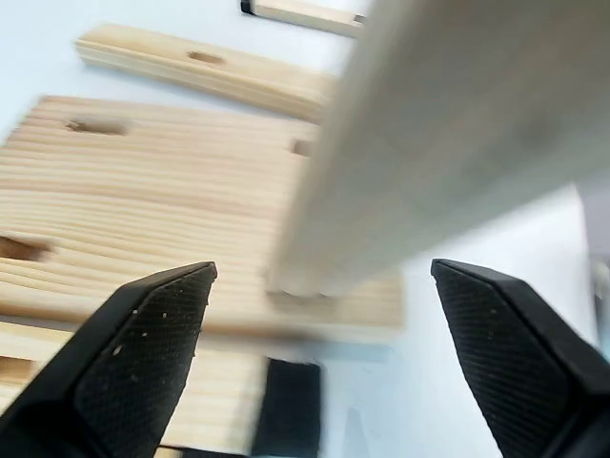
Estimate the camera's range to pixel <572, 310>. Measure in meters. Approximately 0.160 meters
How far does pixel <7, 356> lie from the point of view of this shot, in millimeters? Approximately 108 millimeters
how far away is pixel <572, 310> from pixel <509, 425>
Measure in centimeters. Approximately 14.2 centimeters
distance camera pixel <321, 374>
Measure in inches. Approximately 5.1 inches
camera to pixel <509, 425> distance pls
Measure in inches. Approximately 2.4 inches
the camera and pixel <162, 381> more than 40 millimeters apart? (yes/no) Yes
